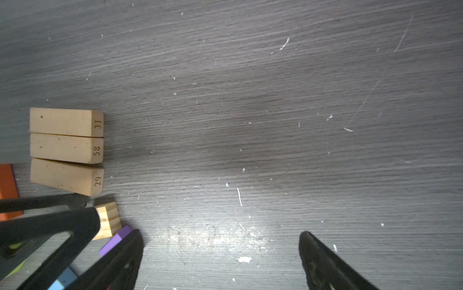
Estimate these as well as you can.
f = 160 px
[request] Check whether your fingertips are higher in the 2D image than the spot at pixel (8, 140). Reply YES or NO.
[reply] NO
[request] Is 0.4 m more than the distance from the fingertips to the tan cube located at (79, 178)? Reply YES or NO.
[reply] YES
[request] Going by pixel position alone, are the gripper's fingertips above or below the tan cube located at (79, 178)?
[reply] below
